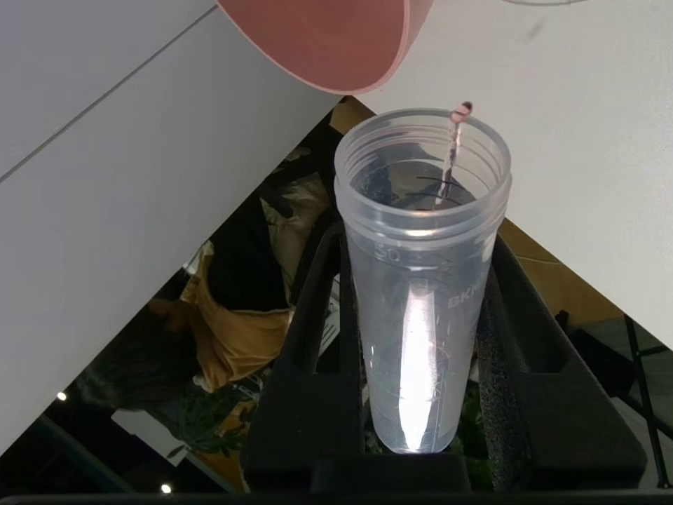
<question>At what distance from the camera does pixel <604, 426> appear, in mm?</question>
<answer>about 65 mm</answer>
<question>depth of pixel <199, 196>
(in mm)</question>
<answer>about 644 mm</answer>
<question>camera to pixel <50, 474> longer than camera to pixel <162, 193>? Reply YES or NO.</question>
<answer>YES</answer>
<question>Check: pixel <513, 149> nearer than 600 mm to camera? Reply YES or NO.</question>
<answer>YES</answer>
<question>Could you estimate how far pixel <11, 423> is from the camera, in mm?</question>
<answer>about 634 mm</answer>
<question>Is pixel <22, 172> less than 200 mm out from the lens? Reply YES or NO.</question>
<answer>NO</answer>
